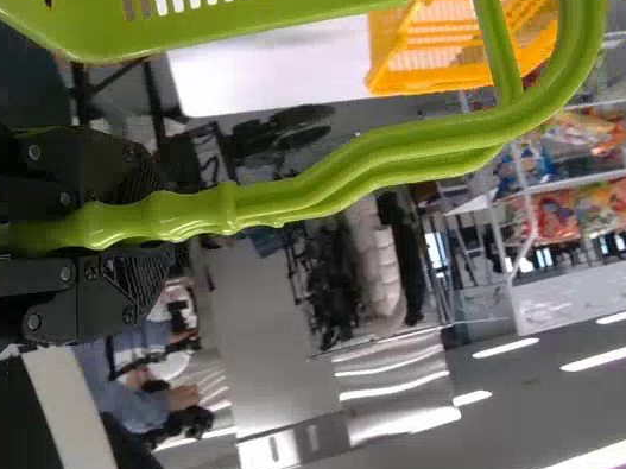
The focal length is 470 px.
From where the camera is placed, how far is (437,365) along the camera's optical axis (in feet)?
13.464

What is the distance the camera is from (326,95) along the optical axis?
1.095m

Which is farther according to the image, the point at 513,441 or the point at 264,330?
the point at 264,330

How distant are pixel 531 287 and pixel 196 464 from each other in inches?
123.65

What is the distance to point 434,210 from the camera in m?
4.313

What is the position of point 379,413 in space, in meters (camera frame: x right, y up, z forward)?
(0.578, -1.553, 4.008)

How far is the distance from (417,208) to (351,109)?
1492mm

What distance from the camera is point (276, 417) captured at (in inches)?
193.13

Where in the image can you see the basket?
(226, 14)

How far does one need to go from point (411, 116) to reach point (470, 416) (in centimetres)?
338.0

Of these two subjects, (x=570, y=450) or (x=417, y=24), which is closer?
(x=417, y=24)

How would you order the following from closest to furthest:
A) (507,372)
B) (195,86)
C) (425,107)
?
1. (195,86)
2. (425,107)
3. (507,372)

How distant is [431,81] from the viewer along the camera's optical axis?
2.198 ft

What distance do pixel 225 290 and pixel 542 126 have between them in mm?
3945

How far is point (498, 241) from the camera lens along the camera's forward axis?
1844mm

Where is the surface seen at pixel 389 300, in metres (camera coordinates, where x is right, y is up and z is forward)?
(0.585, -0.510, 3.561)

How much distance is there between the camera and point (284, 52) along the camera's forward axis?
880mm

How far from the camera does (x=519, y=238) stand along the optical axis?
177.0 cm
